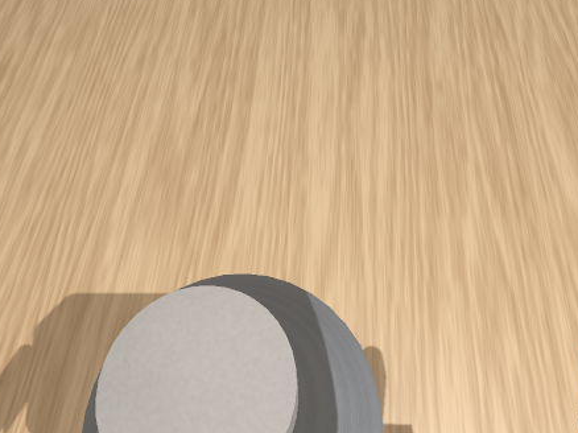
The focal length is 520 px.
The end effector points straight at the bottle seen at (234,383) after shifting 1 mm left and 2 mm up.
Lining my fingers up with the spot at (314,226) takes a sideways move of 14 mm right.
The horizontal offset in the image from the tool tip to the spot at (27,225) is 122 mm left.
Looking through the camera, the bottle seen at (234,383) is about 78 mm away.
